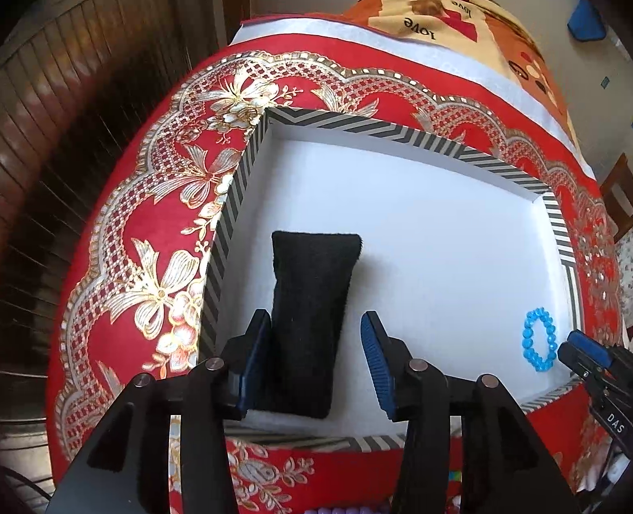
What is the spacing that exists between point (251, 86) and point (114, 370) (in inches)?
11.70

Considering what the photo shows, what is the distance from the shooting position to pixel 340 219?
0.181 m

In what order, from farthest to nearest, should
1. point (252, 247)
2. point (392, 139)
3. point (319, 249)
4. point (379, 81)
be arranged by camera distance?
point (379, 81) > point (392, 139) > point (252, 247) > point (319, 249)

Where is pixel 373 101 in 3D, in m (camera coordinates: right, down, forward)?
(0.059, -0.162, 0.222)

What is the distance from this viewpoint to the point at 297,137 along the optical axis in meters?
0.201

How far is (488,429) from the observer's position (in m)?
0.046

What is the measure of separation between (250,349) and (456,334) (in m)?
0.147

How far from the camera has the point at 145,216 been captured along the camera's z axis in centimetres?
17.0

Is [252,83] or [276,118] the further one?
[252,83]

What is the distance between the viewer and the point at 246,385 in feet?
0.235

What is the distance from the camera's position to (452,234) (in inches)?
7.39

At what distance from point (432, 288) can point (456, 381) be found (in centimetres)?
10.6

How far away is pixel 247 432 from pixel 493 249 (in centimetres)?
23.6

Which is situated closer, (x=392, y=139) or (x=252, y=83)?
(x=392, y=139)

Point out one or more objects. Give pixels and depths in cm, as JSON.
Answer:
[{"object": "black velvet pouch", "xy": [314, 318], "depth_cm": 12.3}]

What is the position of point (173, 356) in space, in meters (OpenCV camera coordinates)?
(-0.093, 0.065, 0.136)

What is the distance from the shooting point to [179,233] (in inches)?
6.61

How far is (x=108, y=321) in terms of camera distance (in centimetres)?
13.6
